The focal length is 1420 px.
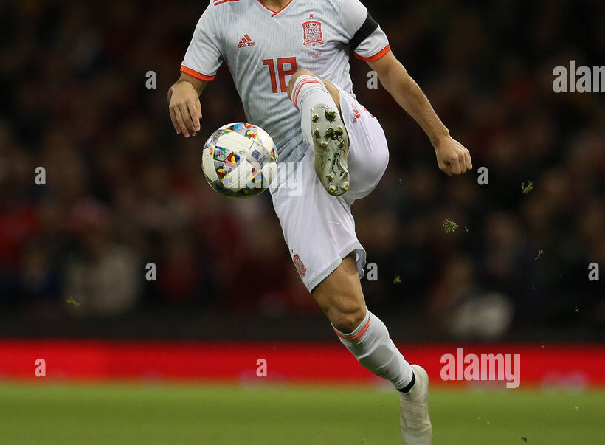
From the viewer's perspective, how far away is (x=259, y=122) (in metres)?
7.78

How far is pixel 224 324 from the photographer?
14344 millimetres

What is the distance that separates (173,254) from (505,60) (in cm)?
441

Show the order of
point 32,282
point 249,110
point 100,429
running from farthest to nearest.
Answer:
point 32,282, point 100,429, point 249,110

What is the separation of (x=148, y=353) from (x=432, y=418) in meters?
4.09

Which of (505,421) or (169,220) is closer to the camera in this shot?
(505,421)

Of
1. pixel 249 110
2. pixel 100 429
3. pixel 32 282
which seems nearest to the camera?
pixel 249 110

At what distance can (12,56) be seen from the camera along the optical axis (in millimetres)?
16303

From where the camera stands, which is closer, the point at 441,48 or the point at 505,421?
the point at 505,421

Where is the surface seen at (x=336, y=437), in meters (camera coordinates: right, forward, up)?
(0.24, 10.02, -1.52)

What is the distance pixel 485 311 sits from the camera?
45.4 feet

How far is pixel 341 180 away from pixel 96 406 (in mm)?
5799

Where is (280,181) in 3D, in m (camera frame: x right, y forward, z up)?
(-0.12, 7.63, 0.22)

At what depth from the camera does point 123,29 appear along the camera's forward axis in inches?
656

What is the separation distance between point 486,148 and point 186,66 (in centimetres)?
758

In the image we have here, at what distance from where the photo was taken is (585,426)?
1096 cm

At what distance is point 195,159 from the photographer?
1544 centimetres

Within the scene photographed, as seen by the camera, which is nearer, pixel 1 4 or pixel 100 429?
pixel 100 429

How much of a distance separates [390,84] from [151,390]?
6.85m

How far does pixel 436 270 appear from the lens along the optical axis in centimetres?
1399

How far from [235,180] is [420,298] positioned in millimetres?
7219

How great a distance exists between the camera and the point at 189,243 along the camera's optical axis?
1460 centimetres

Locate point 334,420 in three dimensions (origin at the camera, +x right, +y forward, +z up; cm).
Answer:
(25, 1129, -157)
